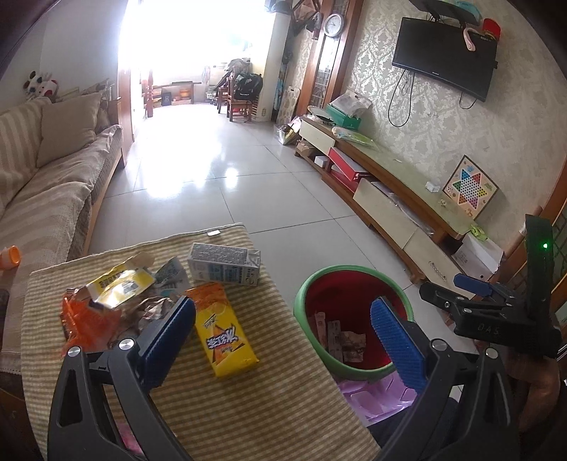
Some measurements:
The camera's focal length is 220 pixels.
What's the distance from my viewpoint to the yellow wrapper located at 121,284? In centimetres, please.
22.5 cm

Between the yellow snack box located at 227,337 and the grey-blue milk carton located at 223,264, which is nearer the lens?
the yellow snack box

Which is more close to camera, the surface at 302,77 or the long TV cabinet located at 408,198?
the long TV cabinet located at 408,198

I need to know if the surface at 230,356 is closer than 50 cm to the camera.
yes

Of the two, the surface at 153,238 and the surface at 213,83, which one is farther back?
the surface at 213,83

